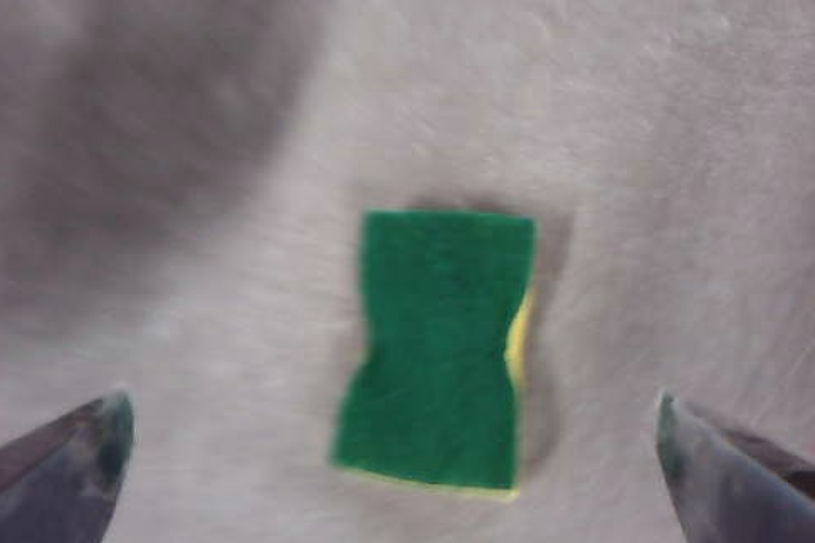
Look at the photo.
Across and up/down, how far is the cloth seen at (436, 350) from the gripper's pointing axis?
14 mm to the right; 55 mm down
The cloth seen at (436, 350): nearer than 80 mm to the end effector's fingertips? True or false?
False
